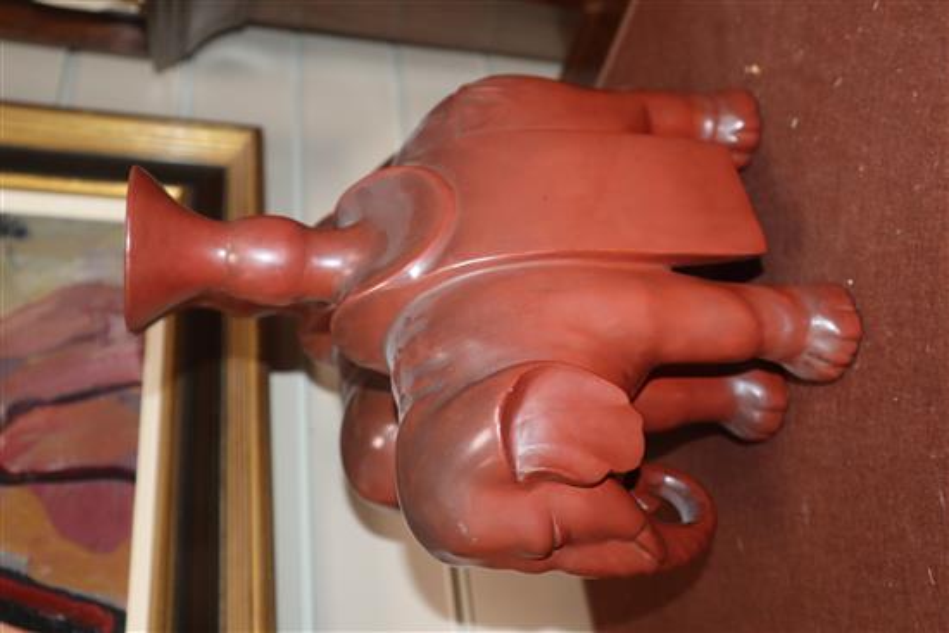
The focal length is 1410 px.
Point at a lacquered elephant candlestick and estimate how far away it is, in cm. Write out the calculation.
Location: (525, 316)
Edge pixels: (131, 269), (851, 352)
Size in pixels = √((851 - 131)² + (352 - 269)²) = 725 px
Physical size ≈ 31.0 cm
Distance from the camera = focal length · physical size / size in pixels = 1410 · 31.0 / 725 = 60.3 cm
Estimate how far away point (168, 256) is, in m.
0.595
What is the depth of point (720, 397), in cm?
69.2
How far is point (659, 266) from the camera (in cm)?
62.1
